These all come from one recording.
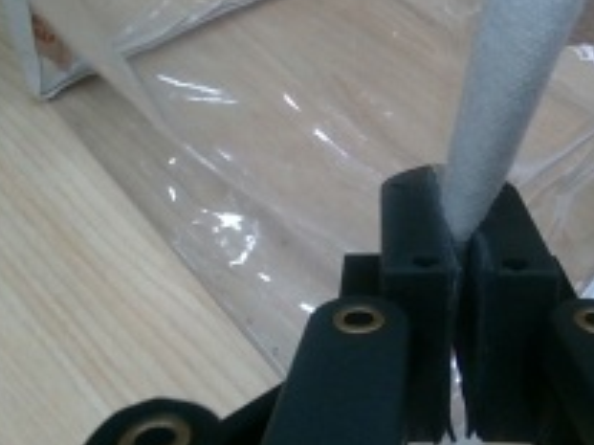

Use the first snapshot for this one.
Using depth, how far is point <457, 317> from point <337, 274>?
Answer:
153 millimeters
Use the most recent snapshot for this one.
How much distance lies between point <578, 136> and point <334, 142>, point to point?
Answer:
117 millimeters
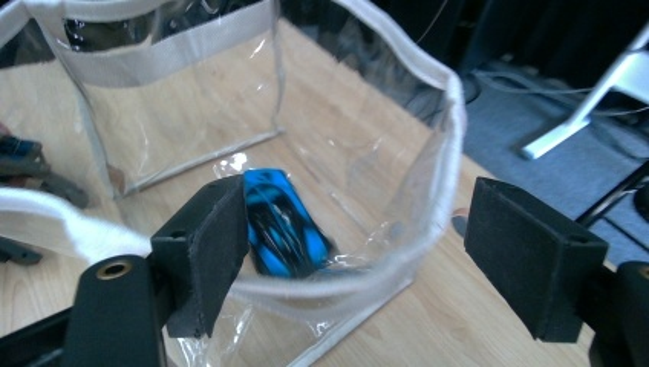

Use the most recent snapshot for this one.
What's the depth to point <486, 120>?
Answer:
1569 millimeters
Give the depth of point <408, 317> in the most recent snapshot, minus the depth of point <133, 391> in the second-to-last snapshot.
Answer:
69 millimeters
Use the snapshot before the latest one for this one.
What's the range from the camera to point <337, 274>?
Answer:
242 millimeters
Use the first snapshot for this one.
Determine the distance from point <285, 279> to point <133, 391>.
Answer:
65 millimeters
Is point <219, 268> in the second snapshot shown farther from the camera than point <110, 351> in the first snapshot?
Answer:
No
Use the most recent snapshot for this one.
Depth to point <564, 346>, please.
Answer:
281 millimeters
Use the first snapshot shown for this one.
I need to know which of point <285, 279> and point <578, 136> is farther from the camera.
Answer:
Point <578, 136>
